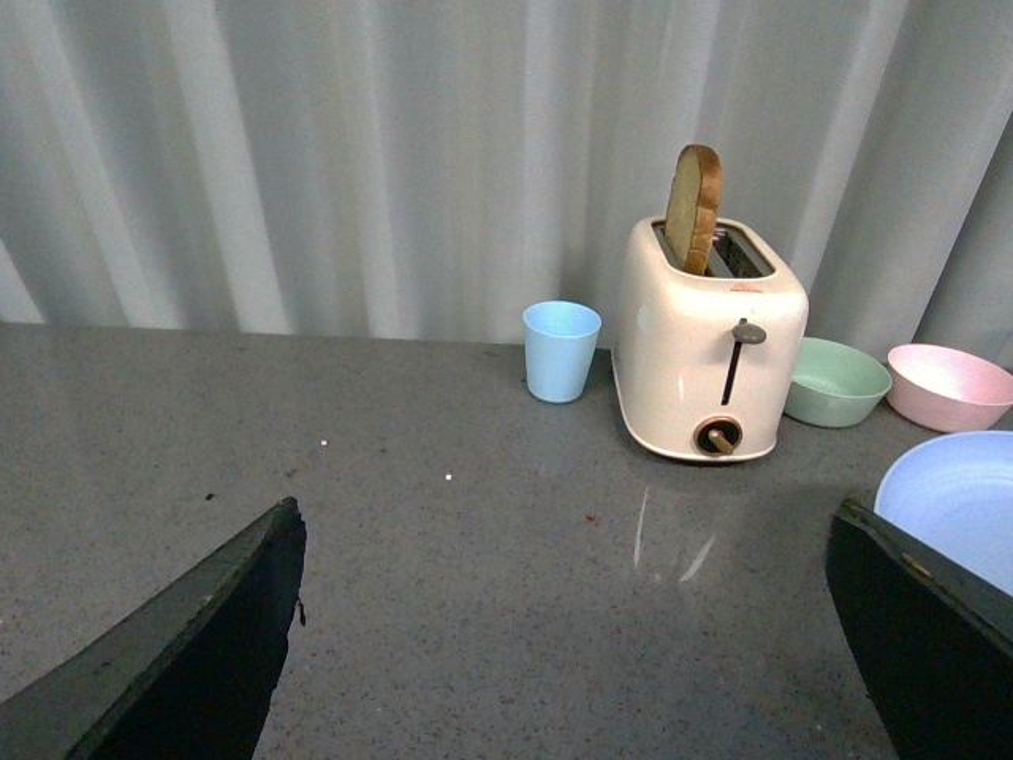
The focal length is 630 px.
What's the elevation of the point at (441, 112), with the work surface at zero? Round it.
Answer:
It's 10 inches up.
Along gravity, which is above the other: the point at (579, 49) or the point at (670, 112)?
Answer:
It's the point at (579, 49).
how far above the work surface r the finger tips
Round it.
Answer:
The tips are 11 inches up.
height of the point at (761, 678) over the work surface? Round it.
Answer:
Its height is 0 inches.
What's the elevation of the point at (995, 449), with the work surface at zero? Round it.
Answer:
It's 4 inches up.
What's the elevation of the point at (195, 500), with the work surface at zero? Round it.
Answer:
It's 0 inches up.
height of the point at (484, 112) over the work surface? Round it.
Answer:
Its height is 10 inches.
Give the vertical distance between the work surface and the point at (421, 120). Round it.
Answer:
It's 10 inches up.
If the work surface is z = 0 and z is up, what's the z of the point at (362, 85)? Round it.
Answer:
It's 11 inches up.
